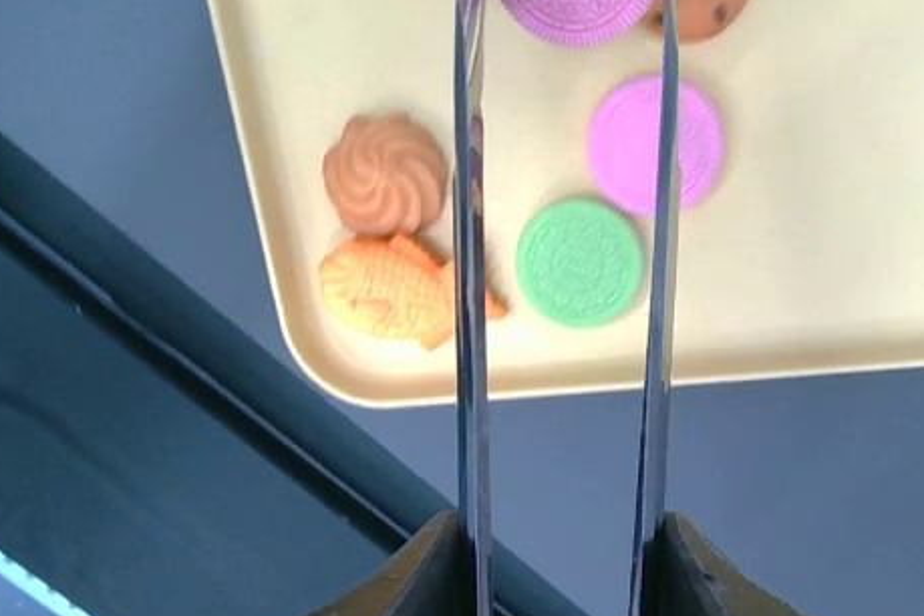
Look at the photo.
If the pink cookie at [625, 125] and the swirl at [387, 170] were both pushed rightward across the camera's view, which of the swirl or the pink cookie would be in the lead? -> the pink cookie
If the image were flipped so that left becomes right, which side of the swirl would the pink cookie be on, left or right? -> left
